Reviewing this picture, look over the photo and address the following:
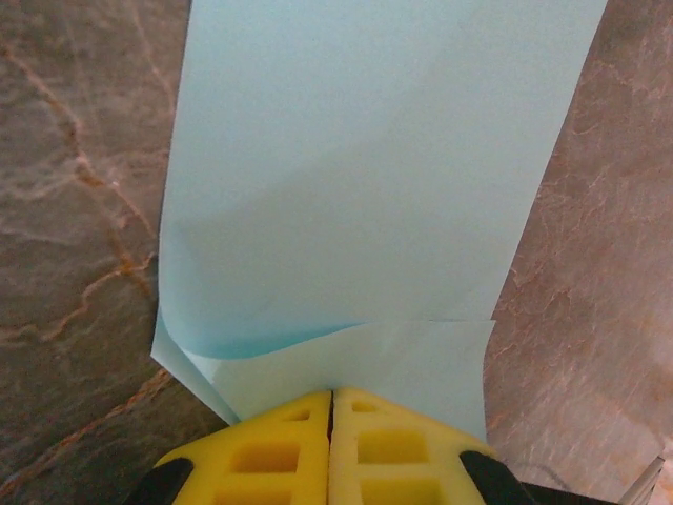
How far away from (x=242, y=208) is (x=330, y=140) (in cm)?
2.0

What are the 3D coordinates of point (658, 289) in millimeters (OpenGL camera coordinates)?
(206, -23, -258)

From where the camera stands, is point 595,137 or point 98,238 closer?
point 98,238

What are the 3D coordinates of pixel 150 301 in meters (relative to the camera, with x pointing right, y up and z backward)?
(-0.026, -0.007, -0.060)

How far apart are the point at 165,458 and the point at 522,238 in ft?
0.362

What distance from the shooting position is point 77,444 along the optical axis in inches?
2.35

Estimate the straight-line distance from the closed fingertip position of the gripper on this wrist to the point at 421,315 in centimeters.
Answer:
3.1

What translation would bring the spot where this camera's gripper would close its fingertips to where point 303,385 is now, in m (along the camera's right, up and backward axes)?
(-0.007, 0.007, 0.008)

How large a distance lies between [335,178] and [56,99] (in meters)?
0.043

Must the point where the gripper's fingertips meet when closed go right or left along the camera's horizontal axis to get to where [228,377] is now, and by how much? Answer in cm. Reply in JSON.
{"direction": "left", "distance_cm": 1.9}

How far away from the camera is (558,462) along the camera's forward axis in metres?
0.230

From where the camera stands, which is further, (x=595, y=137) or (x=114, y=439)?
(x=595, y=137)

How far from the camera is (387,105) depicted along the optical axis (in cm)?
7.7

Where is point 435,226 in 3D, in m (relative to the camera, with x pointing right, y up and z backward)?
(0.025, 0.006, -0.097)

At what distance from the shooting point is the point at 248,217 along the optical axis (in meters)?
0.067

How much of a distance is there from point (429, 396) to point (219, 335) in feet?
0.236

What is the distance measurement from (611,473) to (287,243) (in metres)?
0.412

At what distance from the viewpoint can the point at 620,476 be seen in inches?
15.04

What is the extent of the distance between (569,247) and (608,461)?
274 millimetres

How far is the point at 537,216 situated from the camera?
0.128 meters

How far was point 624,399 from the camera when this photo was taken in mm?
292

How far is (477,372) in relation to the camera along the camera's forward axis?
0.432 feet

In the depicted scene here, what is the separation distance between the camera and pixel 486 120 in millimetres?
97

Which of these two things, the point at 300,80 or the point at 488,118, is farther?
the point at 488,118

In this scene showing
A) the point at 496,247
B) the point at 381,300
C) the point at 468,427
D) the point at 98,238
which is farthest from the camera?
the point at 468,427

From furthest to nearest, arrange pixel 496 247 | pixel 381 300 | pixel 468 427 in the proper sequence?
1. pixel 468 427
2. pixel 496 247
3. pixel 381 300

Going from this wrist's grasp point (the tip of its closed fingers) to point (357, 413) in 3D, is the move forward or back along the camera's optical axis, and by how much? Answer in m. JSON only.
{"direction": "back", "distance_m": 0.018}
